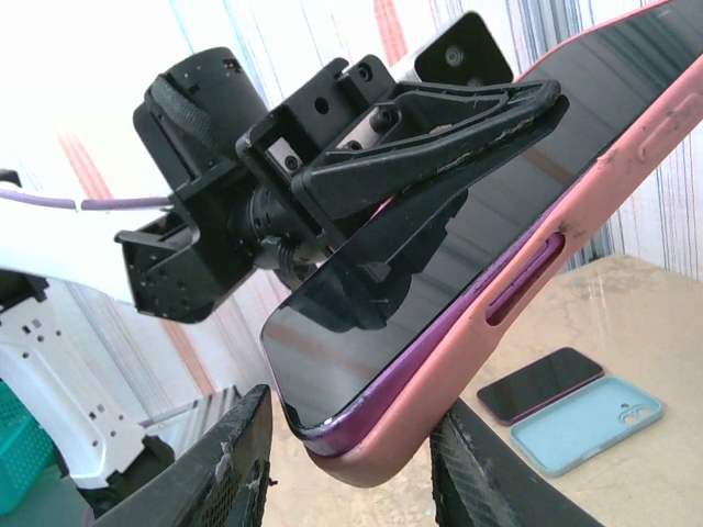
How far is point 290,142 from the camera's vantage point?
167mm

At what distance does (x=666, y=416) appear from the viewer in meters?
0.45

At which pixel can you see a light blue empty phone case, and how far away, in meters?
(588,423), 0.466 meters

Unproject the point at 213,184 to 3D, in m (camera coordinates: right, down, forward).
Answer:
(-0.073, -0.041, 0.232)

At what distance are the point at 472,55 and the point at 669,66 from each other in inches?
4.50

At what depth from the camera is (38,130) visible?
0.64m

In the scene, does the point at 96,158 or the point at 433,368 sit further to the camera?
the point at 96,158

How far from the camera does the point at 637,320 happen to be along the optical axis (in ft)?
1.96

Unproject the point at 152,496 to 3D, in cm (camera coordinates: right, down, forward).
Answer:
(-2.7, 3.3, 5.9)

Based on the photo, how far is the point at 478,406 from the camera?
1.806 feet

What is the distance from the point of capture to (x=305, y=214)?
0.569 ft

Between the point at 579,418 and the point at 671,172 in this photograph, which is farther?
the point at 671,172

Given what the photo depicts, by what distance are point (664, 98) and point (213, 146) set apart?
0.606ft

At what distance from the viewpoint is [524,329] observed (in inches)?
26.12

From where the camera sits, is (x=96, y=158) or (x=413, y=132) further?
(x=96, y=158)

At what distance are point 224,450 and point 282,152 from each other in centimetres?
12.0

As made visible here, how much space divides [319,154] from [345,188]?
0.085 ft

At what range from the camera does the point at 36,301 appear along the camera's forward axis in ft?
1.30
